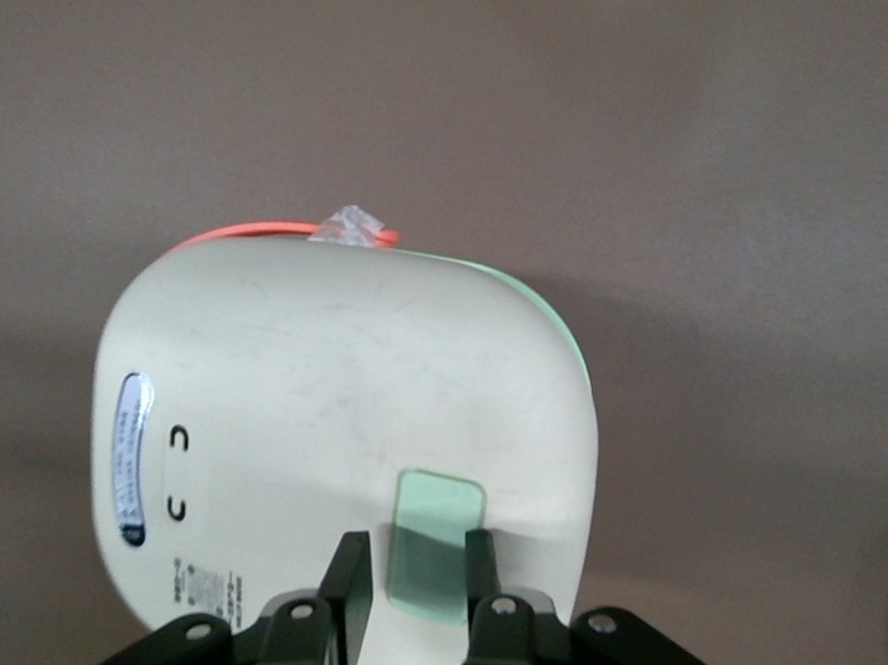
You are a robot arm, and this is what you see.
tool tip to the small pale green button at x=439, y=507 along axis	0.6 cm
